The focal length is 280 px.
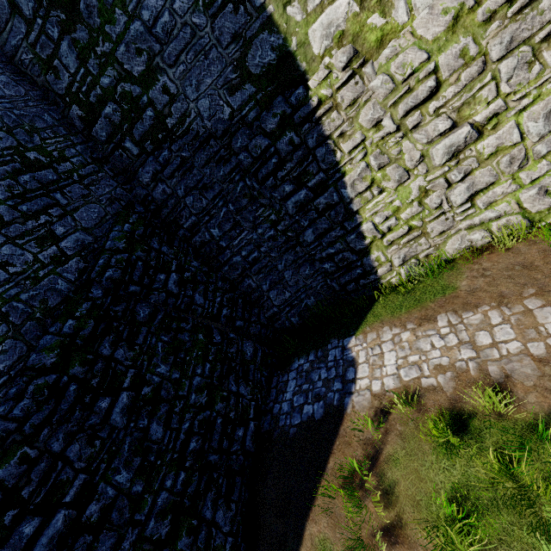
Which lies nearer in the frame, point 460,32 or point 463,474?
point 463,474

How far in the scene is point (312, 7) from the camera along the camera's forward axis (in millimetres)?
5703

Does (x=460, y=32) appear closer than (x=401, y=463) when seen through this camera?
No

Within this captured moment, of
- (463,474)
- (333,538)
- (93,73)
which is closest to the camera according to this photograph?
(463,474)

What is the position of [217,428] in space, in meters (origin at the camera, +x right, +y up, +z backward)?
(-1.33, -3.50, -6.32)

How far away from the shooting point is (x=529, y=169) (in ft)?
19.4

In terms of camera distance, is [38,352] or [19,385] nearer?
[19,385]

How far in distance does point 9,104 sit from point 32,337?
5.97 metres

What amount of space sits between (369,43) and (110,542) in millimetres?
10340

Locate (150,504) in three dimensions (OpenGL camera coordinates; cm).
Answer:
(-223, -407, -490)

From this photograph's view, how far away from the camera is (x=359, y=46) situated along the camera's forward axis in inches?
233

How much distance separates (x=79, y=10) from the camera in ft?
21.2

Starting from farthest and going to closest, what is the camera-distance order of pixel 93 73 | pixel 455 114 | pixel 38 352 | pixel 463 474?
pixel 93 73
pixel 455 114
pixel 38 352
pixel 463 474

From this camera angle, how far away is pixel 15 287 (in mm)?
5395

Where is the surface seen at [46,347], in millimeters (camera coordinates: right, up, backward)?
(-4298, -1352, -5180)

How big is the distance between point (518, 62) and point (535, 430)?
21.2 feet

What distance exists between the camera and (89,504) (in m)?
4.45

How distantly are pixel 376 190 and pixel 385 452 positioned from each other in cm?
568

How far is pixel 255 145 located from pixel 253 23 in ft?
7.98

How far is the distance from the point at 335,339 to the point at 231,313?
313cm

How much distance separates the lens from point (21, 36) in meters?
7.00

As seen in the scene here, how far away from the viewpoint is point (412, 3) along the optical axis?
541 centimetres

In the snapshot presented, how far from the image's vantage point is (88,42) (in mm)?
6809
